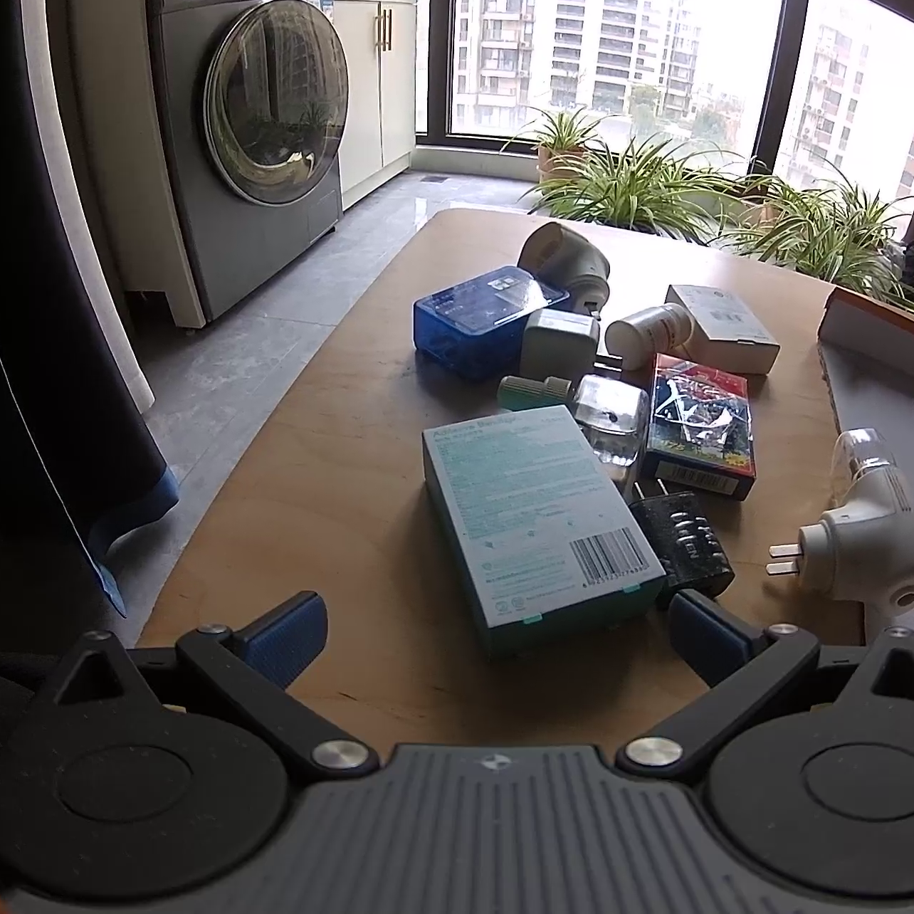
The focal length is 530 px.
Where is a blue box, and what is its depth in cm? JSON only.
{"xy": [472, 324], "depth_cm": 28.2}
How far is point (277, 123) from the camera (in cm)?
86.9
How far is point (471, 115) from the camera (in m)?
1.633
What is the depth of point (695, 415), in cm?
26.2
